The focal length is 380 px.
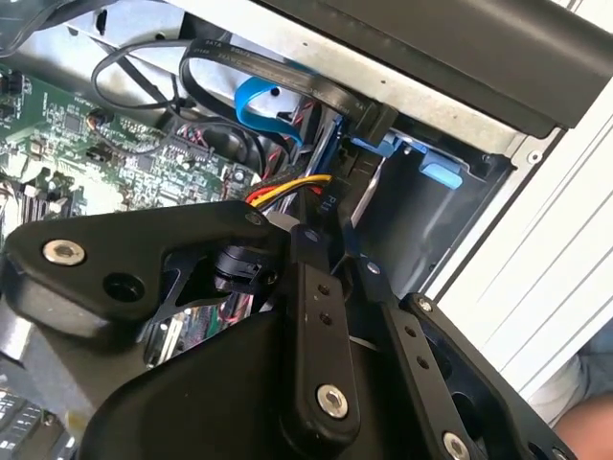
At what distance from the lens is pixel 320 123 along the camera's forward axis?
0.616 feet

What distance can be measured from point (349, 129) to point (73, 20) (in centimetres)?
14.9

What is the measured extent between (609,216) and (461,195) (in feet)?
0.807

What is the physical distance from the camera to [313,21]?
0.118m

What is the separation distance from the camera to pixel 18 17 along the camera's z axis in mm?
146

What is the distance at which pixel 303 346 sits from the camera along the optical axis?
72 millimetres

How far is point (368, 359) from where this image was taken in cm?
8.6

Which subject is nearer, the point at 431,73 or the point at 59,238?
the point at 59,238

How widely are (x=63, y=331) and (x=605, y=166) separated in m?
0.385

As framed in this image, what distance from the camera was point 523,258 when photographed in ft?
1.155

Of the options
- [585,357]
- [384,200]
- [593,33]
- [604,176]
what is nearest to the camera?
[593,33]

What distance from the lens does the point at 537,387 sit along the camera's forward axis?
428mm

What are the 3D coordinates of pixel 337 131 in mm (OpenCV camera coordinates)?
(12, -38, 149)

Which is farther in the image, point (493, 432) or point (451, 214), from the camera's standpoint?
point (451, 214)

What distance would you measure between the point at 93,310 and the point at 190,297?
4.2 centimetres

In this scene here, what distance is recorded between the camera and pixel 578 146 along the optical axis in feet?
0.994

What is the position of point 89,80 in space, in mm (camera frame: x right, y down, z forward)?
(-163, -112, 282)

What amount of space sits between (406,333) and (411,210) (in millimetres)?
143

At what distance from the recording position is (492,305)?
378 mm

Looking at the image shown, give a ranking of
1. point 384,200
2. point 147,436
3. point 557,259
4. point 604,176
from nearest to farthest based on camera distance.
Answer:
1. point 147,436
2. point 384,200
3. point 604,176
4. point 557,259

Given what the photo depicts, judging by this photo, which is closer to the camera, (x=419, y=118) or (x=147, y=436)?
(x=147, y=436)

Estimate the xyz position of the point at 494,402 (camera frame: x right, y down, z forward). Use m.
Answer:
(0.043, 0.039, 0.086)

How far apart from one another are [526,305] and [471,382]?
1.109 ft
